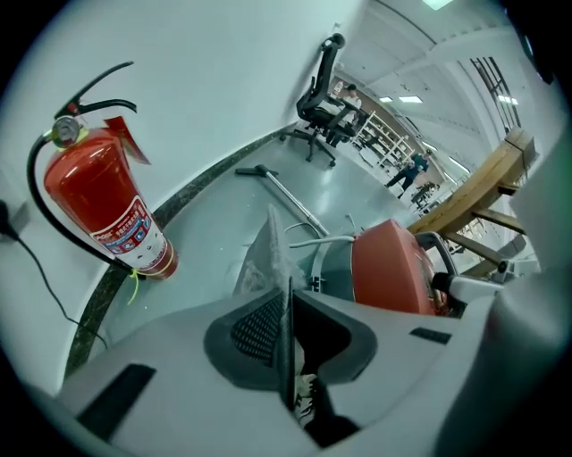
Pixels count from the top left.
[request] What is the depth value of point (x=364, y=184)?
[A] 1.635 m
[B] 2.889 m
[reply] [A] 1.635 m
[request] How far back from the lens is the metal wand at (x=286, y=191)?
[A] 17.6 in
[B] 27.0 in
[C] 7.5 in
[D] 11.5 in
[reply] [B] 27.0 in
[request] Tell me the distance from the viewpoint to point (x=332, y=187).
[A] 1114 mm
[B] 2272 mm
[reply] [A] 1114 mm
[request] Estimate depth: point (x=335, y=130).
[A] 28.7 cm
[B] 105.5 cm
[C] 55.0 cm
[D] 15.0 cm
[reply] [B] 105.5 cm
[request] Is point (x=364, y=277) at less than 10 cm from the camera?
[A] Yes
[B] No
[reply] [B] No
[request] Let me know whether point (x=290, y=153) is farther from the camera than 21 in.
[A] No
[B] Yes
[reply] [B] Yes
